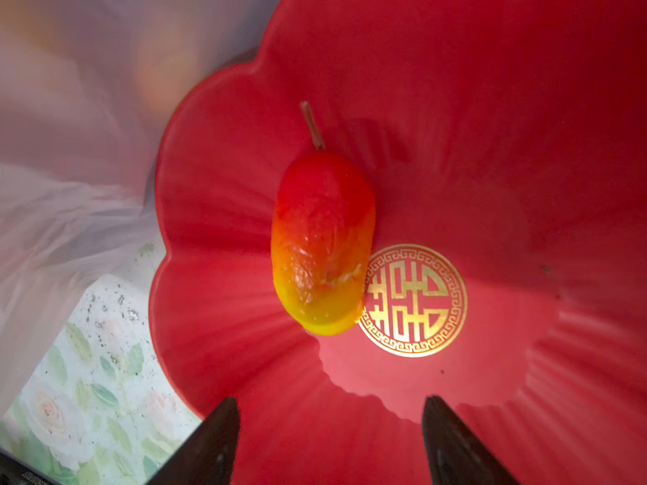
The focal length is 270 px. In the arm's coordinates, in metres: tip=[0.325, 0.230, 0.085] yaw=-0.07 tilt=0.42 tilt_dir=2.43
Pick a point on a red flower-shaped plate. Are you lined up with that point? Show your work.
Red flower-shaped plate: at (539, 168)
Spot straight below the gripper: (368, 323)
Offset right in the image ≈ 0.071 m
Offset up in the image ≈ 0.079 m
Image right, in the arm's axes = (cos(yaw), sin(yaw)) = (cos(-0.07), sin(-0.07)) = (0.998, -0.070)
Image up, in the arm's axes = (-sin(yaw), cos(yaw)) = (0.070, 0.998)
Move = offset right × image right + offset up × image up = 0.071 × (0.998, -0.070) + 0.079 × (0.070, 0.998) = (0.076, 0.074) m
Goal = tip + move = (0.325, 0.230) + (0.076, 0.074) = (0.401, 0.304) m
Length of the move = √(0.076² + 0.074²) = 0.106 m
Lined up (within 0.02 m)? 0.106 ≥ 0.02, so no
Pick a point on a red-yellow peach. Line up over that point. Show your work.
Red-yellow peach: at (322, 243)
Spot straight below the gripper: (368, 323)
Offset right in the image ≈ -0.011 m
Offset up in the image ≈ 0.050 m
Image right, in the arm's axes = (cos(yaw), sin(yaw)) = (cos(-0.07), sin(-0.07)) = (0.998, -0.070)
Image up, in the arm's axes = (-sin(yaw), cos(yaw)) = (0.070, 0.998)
Move = offset right × image right + offset up × image up = -0.011 × (0.998, -0.070) + 0.050 × (0.070, 0.998) = (-0.007, 0.051) m
Goal = tip + move = (0.325, 0.230) + (-0.007, 0.051) = (0.318, 0.281) m
Length of the move = √((-0.007)² + 0.051²) = 0.051 m
Lined up before the move (within 0.02 m)? 0.051 ≥ 0.02, so no
